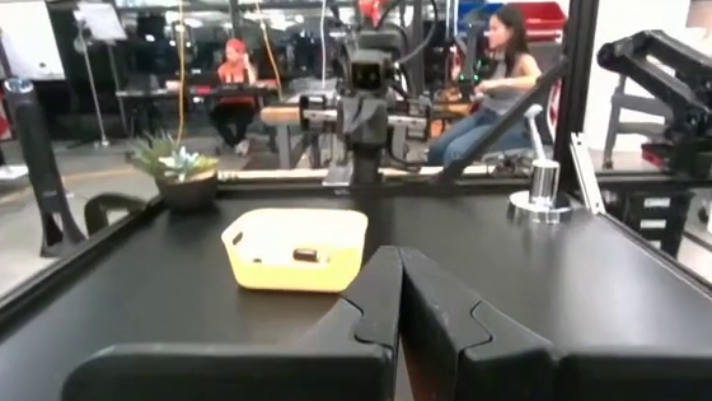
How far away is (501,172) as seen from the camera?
89.4 centimetres

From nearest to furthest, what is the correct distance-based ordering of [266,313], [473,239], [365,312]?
[365,312] → [266,313] → [473,239]

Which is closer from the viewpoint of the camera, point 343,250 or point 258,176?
point 343,250

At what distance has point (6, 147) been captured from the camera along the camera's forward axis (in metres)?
4.915

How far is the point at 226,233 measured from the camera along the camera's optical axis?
50.5 cm

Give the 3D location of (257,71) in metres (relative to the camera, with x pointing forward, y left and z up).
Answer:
(4.004, 0.958, 1.249)

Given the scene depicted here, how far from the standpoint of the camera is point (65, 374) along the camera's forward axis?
0.377 meters

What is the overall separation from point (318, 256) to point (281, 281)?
87mm

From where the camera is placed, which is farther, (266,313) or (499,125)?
(499,125)

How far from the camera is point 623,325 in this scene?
1.351 ft

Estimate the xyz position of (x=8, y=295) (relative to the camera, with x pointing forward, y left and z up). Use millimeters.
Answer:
(481, 406, -111)

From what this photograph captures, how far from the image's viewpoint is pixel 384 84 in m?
0.610

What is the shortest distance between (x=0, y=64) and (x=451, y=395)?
5.409 metres

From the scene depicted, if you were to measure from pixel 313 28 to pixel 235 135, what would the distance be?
1347 millimetres

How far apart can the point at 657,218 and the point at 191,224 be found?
909 mm

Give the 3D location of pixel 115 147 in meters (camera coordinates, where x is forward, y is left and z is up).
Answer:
(4.617, 2.702, 0.599)

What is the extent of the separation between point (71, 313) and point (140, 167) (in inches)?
14.67

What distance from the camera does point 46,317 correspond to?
0.464m

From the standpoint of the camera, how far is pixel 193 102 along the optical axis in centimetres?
425.3

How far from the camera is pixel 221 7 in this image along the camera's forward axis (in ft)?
13.523

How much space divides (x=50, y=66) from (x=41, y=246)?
2.028 m

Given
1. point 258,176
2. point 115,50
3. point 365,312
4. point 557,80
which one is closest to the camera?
point 365,312

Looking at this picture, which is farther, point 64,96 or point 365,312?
point 64,96
